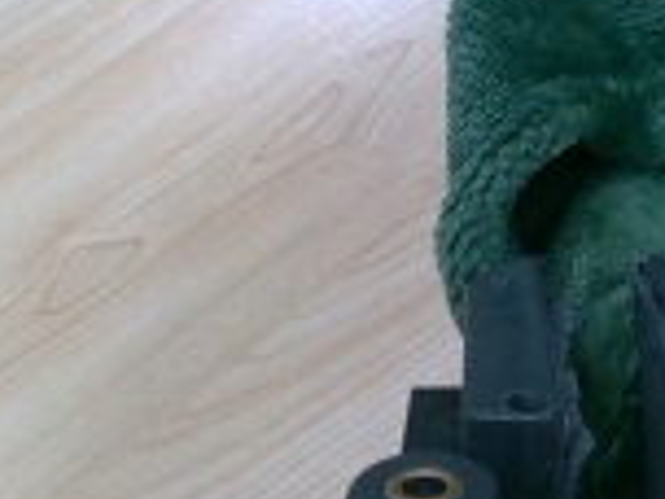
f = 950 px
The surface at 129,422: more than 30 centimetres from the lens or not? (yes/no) No
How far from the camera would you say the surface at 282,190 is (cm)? Approximately 27.1 centimetres.
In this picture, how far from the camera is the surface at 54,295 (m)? About 0.266 metres.
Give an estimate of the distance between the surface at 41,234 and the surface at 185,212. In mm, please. Estimated: 40 millimetres.
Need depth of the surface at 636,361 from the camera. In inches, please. Approximately 3.6 inches.
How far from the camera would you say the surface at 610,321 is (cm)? About 9.4 centimetres from the camera.
